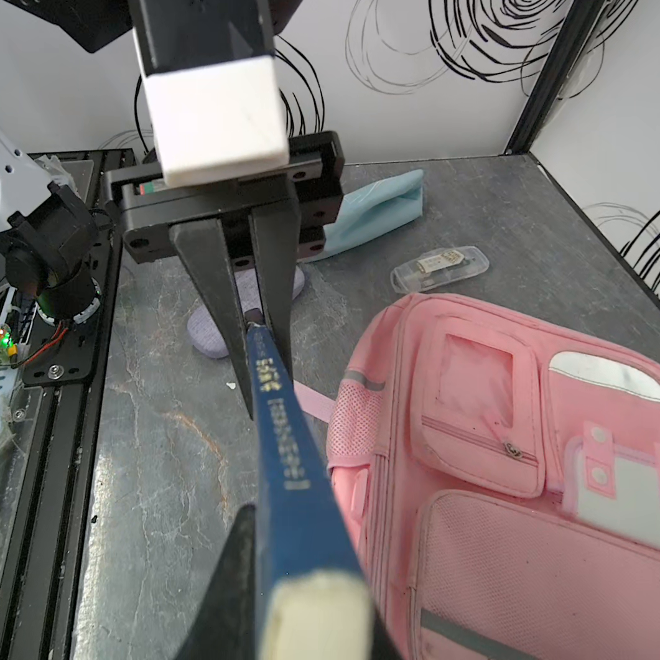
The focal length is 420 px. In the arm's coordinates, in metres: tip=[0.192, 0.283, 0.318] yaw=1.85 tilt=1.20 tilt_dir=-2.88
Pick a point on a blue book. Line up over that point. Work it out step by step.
Blue book: at (312, 588)
Where the gripper would land: (280, 522)
Error right in the picture ≈ 0.001 m
Error up in the picture ≈ -0.017 m
Picture right, in the arm's axes = (cos(yaw), sin(yaw)) = (cos(1.85), sin(1.85)) = (-0.276, 0.961)
Picture up, in the arm's axes = (-sin(yaw), cos(yaw)) = (-0.961, -0.276)
Move = error right × picture right + error up × picture up = 0.001 × (-0.276, 0.961) + (-0.017) × (-0.961, -0.276) = (0.016, 0.006) m
Target = tip + move = (0.192, 0.283) + (0.016, 0.006) = (0.208, 0.289) m
Distance to move = √(0.016² + 0.006²) = 0.017 m
Already lined up (within 0.02 m)? 0.017 < 0.02, so yes
